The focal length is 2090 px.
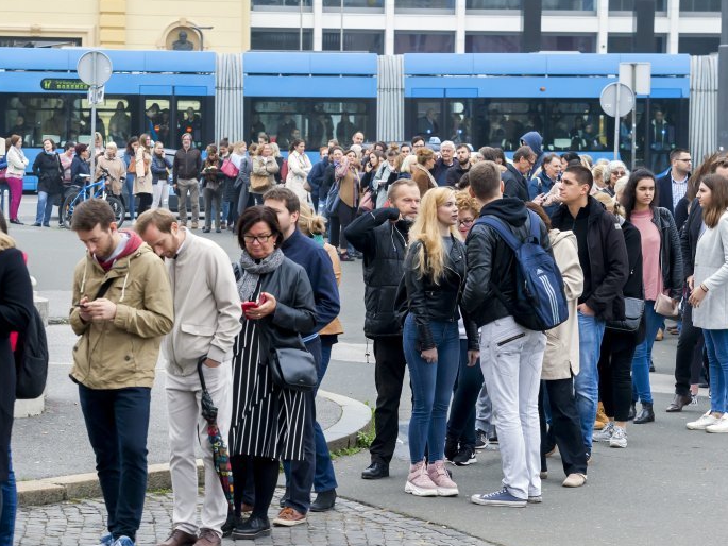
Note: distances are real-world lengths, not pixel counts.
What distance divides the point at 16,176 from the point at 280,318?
29.8 meters

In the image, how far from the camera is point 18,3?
74.7 m

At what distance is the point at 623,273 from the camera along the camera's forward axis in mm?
13019

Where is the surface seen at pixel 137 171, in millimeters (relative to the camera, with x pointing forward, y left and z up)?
(38654, 4184, 1876)

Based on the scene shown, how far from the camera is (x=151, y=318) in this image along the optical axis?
9139 mm

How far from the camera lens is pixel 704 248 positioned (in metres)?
14.8

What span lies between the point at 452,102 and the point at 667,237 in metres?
34.7

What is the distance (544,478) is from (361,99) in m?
38.0

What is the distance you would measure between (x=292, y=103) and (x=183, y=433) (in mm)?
40431

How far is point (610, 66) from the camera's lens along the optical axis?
49719mm

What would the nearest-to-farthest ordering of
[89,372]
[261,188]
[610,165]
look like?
[89,372], [610,165], [261,188]

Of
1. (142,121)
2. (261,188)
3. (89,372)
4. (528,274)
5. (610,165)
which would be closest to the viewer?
(89,372)

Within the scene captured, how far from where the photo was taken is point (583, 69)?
164 feet

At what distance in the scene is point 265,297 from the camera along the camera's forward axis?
9.77m

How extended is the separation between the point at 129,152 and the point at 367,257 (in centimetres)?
2791

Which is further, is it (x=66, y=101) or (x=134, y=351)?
(x=66, y=101)

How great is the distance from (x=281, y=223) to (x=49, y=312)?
36.1 ft

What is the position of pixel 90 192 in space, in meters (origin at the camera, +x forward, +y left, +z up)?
(34.69, 4.53, 1.33)

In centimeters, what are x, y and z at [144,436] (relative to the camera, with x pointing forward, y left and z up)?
(930, 98, -73)

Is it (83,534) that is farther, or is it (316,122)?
(316,122)

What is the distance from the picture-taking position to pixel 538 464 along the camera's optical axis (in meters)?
11.7

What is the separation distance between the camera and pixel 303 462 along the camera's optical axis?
409 inches

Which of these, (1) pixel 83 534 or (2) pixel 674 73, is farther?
(2) pixel 674 73
